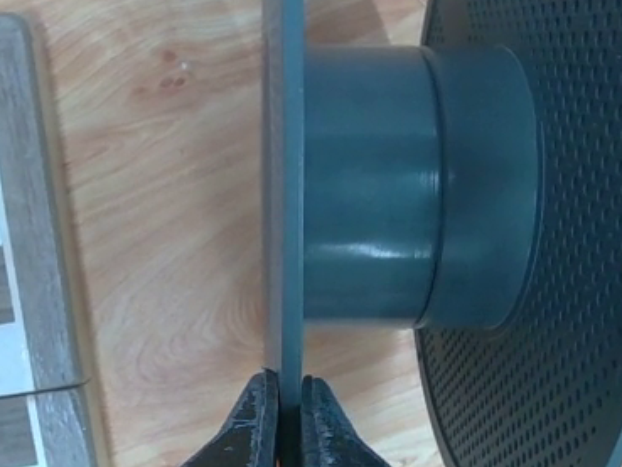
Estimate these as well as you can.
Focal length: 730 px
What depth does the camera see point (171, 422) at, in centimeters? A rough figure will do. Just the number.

30

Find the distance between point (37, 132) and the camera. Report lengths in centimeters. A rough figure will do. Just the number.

28

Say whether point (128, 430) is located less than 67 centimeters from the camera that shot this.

yep

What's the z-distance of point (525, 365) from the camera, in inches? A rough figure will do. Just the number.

7

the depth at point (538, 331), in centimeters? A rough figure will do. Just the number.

16

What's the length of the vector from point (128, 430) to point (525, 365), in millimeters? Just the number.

191

